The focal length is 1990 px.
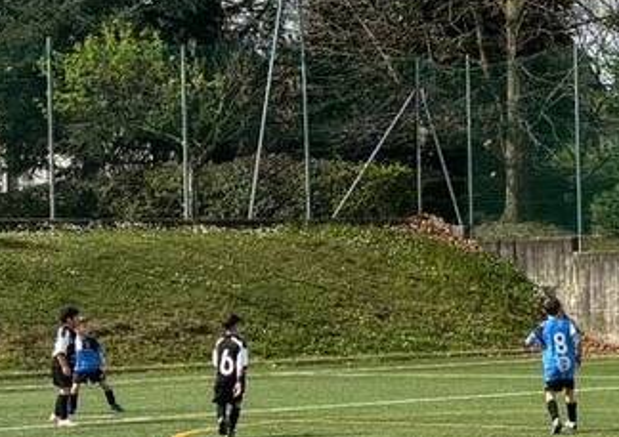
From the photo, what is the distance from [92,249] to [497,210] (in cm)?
1000

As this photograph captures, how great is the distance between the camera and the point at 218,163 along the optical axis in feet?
167

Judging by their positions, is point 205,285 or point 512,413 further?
point 205,285

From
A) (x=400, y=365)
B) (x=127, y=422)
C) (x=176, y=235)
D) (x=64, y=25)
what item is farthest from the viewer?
(x=64, y=25)

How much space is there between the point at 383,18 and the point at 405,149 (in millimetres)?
4931

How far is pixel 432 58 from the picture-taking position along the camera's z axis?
53930 millimetres

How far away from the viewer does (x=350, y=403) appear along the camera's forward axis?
27558 millimetres

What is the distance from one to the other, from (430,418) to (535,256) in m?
22.1

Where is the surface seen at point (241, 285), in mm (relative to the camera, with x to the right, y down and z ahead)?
(-1489, 1468, 43749)

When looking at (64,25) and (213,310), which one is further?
(64,25)

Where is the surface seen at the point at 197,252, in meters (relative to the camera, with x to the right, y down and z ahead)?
(-2.55, 0.78, 45.45)

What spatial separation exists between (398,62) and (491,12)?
5.69 meters

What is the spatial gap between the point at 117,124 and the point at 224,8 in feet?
31.6

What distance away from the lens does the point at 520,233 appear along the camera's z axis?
46795 mm

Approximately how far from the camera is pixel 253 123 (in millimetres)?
49973

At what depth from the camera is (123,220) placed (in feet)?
162

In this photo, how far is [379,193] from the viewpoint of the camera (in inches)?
1972

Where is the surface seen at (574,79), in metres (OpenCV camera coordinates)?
(6.10, -3.21, 46.13)

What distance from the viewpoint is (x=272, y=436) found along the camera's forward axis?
22.4 meters

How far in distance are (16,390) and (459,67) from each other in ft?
64.2

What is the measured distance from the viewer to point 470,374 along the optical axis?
1362 inches

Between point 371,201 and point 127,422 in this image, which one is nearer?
point 127,422

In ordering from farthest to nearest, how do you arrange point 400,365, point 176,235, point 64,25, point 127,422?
point 64,25 → point 176,235 → point 400,365 → point 127,422
